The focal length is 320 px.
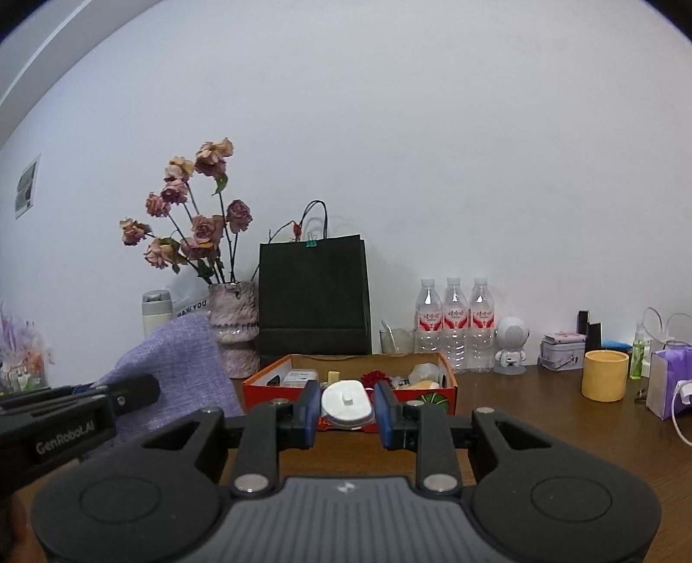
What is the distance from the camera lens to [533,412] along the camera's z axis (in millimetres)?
448

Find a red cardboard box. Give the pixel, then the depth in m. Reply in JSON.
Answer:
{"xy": [259, 392], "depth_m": 0.466}

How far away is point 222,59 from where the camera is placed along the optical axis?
0.789 metres

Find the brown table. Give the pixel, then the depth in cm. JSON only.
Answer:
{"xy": [551, 405], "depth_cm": 46.1}

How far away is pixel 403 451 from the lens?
385 mm

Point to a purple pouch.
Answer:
(668, 381)

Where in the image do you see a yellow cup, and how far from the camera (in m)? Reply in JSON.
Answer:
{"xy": [604, 375], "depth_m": 0.421}

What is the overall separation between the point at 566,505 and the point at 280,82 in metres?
1.046

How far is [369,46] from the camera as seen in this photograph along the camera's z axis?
0.707 meters

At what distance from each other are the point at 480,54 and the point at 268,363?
103.6cm

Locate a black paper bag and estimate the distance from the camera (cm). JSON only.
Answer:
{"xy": [313, 295], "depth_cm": 70.1}

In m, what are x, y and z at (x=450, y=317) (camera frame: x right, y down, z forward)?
(0.231, 0.012, 0.699)

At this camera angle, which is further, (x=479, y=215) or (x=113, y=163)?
(x=113, y=163)

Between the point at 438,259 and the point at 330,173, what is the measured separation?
34.6 centimetres

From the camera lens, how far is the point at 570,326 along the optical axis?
69.1cm

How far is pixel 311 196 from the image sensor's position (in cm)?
78.4

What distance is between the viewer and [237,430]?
0.088m

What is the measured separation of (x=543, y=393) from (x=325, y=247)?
0.544 meters

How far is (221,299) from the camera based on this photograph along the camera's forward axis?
2.374 ft

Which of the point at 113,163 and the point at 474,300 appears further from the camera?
the point at 113,163

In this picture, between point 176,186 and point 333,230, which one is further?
point 333,230

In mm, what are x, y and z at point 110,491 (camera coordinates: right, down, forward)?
(-46, 35, 42)
